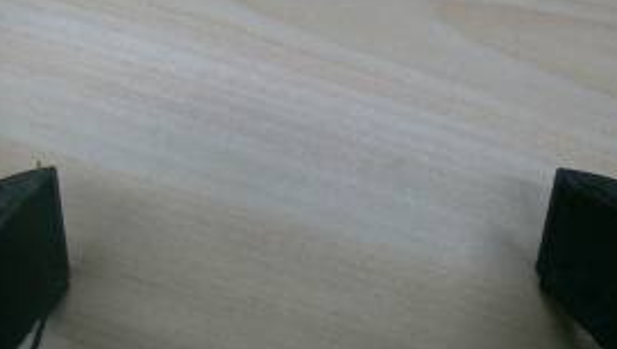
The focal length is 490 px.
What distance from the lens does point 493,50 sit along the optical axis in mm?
125

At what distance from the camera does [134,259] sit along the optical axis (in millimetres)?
98

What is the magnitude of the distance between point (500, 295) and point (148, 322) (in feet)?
0.226

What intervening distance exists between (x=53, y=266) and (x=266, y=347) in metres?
0.042

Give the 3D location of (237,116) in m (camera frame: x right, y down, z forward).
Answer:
(-0.017, -0.013, 0.112)

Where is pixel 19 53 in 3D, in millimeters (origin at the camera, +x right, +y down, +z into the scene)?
(-71, -30, 113)

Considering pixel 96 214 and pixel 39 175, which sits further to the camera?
pixel 96 214

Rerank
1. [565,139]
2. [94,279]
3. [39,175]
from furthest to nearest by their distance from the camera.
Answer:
[565,139] → [94,279] → [39,175]

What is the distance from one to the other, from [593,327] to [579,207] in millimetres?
18

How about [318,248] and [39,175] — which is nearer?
[39,175]

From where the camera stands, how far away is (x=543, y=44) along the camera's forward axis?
127 millimetres

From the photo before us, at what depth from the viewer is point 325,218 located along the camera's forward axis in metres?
0.105

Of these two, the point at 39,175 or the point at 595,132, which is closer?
the point at 39,175

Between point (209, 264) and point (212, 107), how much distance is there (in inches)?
1.42

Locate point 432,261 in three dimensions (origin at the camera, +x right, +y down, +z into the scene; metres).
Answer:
(0.024, 0.017, 0.103)

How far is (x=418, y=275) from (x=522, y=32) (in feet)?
0.226

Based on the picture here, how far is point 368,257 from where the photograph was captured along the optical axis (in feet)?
0.336

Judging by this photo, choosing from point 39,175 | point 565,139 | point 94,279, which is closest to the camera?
point 39,175

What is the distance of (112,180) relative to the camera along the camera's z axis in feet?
0.339

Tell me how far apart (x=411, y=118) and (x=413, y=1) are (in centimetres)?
3.5

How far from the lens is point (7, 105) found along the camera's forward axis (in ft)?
0.352

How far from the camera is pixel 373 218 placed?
0.106 meters

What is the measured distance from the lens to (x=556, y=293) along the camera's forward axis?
3.85 inches
